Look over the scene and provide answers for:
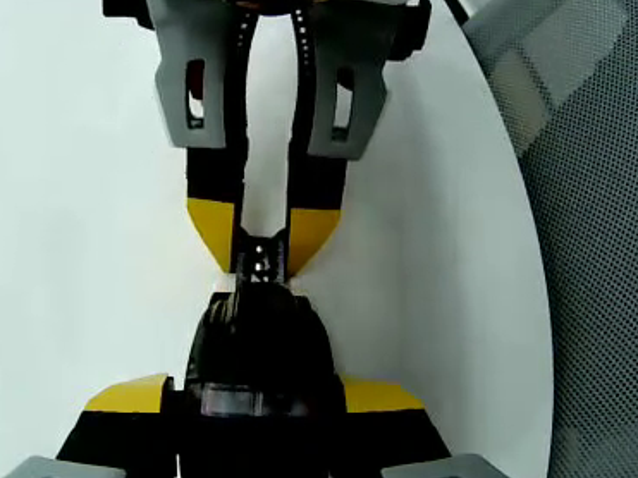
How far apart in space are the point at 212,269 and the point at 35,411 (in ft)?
0.430

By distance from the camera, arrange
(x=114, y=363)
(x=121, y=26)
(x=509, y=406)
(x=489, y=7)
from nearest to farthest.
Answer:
(x=114, y=363)
(x=509, y=406)
(x=121, y=26)
(x=489, y=7)

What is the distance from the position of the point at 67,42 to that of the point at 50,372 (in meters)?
0.255

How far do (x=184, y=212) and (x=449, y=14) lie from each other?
1.013 ft

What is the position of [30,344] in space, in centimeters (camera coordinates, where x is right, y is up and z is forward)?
(-15.2, -6.3, 14.6)

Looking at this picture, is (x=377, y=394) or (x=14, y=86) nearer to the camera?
(x=377, y=394)

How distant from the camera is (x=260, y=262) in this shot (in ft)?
0.573

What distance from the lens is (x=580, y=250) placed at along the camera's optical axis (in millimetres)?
216

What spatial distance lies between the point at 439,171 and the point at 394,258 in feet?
0.226

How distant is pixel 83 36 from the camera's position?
0.219 meters

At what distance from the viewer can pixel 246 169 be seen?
0.201m

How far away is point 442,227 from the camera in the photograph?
0.209m

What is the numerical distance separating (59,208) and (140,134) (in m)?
0.068

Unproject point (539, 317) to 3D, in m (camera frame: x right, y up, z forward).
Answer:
(0.143, -0.053, 0.202)

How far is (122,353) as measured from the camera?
0.157 meters

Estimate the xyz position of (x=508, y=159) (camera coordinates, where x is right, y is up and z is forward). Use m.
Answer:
(0.141, 0.055, 0.239)

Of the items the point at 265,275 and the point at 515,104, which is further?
the point at 515,104

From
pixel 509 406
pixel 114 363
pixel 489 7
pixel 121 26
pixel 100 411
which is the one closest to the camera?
pixel 100 411

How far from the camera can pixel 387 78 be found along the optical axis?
243mm

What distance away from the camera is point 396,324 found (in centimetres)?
18.6

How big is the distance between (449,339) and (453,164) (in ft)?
0.366

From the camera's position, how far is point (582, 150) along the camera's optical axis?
21.8 cm

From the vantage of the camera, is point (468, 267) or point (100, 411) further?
point (468, 267)
